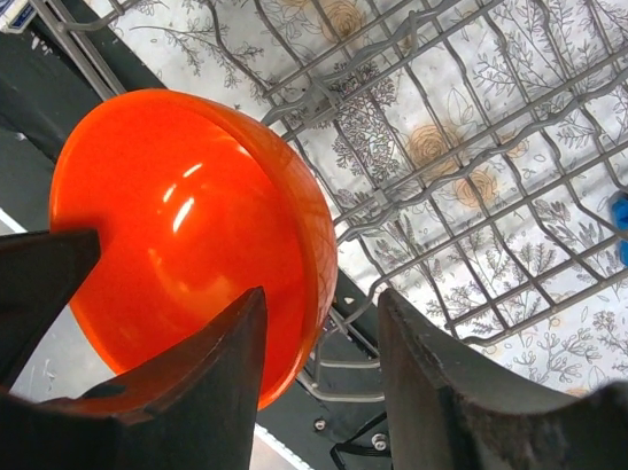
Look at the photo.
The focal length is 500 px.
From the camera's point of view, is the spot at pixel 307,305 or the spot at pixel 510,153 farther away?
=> The spot at pixel 510,153
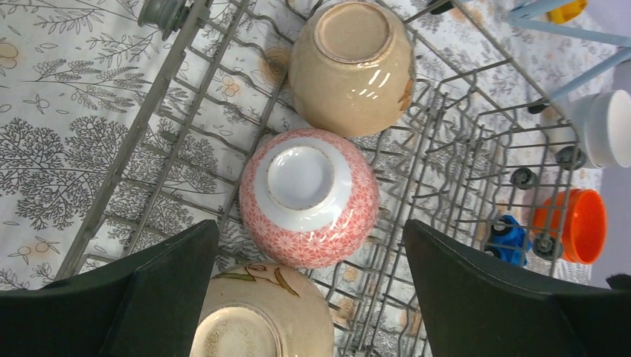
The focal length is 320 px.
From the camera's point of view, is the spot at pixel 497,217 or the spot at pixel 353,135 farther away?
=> The spot at pixel 497,217
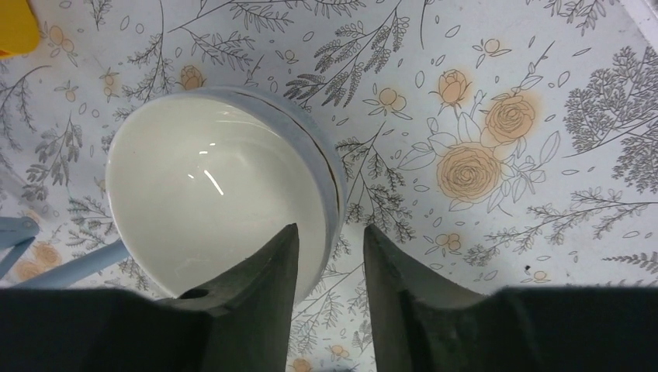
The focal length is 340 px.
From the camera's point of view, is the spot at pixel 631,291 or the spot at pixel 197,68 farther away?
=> The spot at pixel 197,68
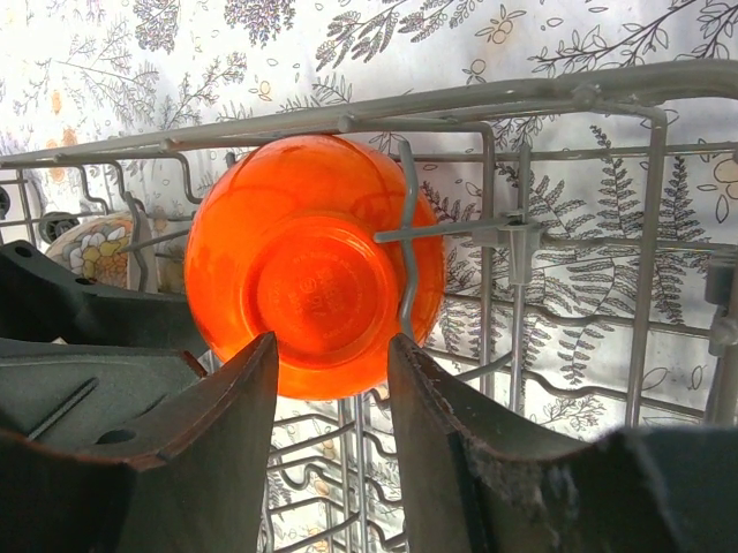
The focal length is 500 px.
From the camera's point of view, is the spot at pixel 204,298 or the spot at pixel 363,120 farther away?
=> The spot at pixel 204,298
